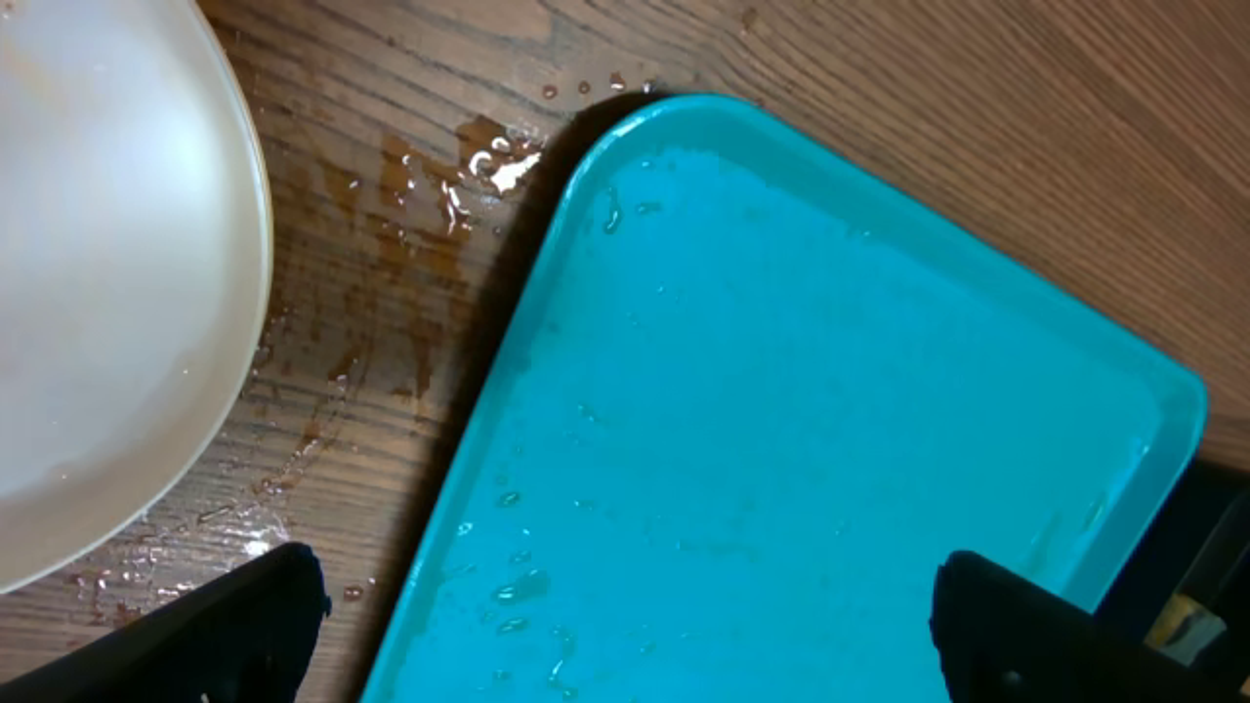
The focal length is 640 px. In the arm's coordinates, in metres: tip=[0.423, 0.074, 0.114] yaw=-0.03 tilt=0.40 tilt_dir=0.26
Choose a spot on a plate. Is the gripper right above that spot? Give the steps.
Plate: pixel (137, 233)
Going straight down, the gripper lands at: (479, 334)
Error right in the image ≈ -0.083 m
Error up in the image ≈ 0.038 m
Image right, in the arm's axes = (cos(yaw), sin(yaw)) = (cos(-0.03), sin(-0.03)) = (1.000, -0.030)
Image up, in the arm's axes = (-sin(yaw), cos(yaw)) = (0.030, 1.000)
Move = error right × image right + error up × image up = -0.083 × (1.000, -0.030) + 0.038 × (0.030, 1.000) = (-0.082, 0.040) m
New position = tip + move = (0.423, 0.074) + (-0.082, 0.040) = (0.341, 0.114) m
Distance to move = √((-0.082)² + 0.040²) = 0.091 m
Lined up (within 0.02 m)? 0.091 ≥ 0.02, so no
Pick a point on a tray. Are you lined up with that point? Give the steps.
Tray: pixel (805, 401)
Going straight down, the gripper lands at: (479, 334)
Error right in the image ≈ 0.131 m
Error up in the image ≈ -0.043 m
Image right, in the arm's axes = (cos(yaw), sin(yaw)) = (cos(-0.03), sin(-0.03)) = (1.000, -0.030)
Image up, in the arm's axes = (-sin(yaw), cos(yaw)) = (0.030, 1.000)
Move = error right × image right + error up × image up = 0.131 × (1.000, -0.030) + (-0.043) × (0.030, 1.000) = (0.130, -0.047) m
New position = tip + move = (0.423, 0.074) + (0.130, -0.047) = (0.553, 0.027) m
Distance to move = √(0.130² + (-0.047)²) = 0.138 m
Lined up (within 0.02 m)? 0.138 ≥ 0.02, so no
